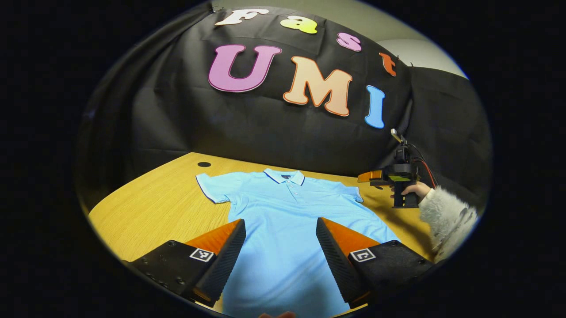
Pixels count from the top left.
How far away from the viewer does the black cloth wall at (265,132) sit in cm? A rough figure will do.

59 cm.

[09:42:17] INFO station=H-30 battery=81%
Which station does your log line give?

The log line gives the station as H-30.

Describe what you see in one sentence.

A light blue polo shirt is spread out on a wooden table in front of a black cloth with colourful letters on it, while a hand at the right holds a black and orange device.

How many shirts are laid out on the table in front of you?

Just one shirt.

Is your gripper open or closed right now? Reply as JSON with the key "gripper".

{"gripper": "open"}

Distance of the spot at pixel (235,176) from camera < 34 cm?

No.

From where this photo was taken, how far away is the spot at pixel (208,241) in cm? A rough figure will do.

9 cm.

